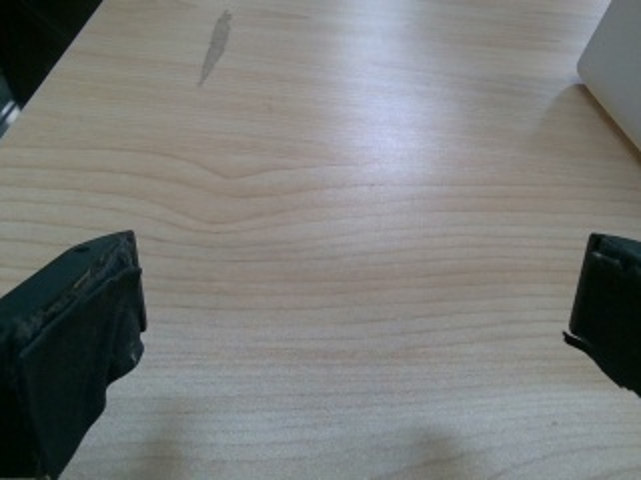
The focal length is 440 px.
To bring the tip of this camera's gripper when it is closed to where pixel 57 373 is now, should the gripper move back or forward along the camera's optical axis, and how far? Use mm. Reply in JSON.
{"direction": "back", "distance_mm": 54}

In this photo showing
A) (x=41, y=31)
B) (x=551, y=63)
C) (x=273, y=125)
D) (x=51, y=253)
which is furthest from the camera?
(x=41, y=31)

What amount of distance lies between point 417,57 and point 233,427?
0.235m

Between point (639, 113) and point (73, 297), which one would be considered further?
point (639, 113)

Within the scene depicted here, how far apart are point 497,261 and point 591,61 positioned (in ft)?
0.525

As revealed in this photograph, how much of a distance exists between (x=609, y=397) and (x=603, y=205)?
9.4 centimetres

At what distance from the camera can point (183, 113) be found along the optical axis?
195 millimetres

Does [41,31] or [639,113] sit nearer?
[639,113]

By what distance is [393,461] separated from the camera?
0.109 metres

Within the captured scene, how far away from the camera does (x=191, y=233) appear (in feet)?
0.491

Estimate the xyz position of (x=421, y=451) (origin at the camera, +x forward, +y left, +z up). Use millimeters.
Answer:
(112, -26, -54)

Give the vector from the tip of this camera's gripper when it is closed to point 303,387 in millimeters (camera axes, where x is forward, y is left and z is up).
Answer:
(5, 12, -33)

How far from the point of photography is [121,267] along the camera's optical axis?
0.077 meters

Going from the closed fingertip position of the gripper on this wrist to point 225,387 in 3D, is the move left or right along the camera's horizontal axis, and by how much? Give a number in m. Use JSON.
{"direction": "left", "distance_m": 0.033}

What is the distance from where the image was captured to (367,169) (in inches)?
7.28

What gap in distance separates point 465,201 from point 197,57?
15.8 centimetres

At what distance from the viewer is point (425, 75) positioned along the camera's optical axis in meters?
0.249

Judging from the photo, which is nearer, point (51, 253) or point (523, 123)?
point (51, 253)

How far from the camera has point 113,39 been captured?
0.762 feet

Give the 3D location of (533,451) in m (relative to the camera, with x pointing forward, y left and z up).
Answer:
(0.116, -0.057, -0.056)

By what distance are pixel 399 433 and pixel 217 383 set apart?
0.050m

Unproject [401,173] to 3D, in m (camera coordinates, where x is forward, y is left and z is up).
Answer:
(0.186, -0.035, 0.029)

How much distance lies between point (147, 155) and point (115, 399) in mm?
100

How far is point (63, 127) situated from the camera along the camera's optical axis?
179 mm

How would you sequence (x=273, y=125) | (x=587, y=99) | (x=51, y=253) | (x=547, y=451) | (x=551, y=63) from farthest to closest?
(x=551, y=63) > (x=587, y=99) > (x=273, y=125) > (x=51, y=253) > (x=547, y=451)

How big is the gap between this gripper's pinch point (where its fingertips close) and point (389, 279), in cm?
3.8

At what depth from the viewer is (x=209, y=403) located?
0.113m
